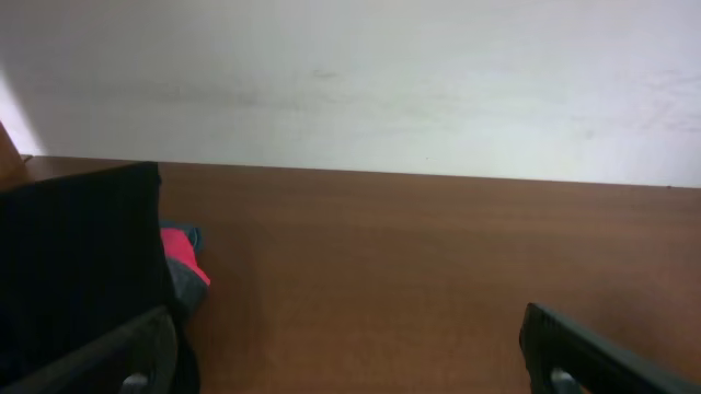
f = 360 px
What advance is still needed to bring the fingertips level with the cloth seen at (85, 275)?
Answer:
172 mm.
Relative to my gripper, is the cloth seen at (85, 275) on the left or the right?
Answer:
Left.
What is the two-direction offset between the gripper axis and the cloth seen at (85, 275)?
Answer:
Left 229 mm, down 121 mm.
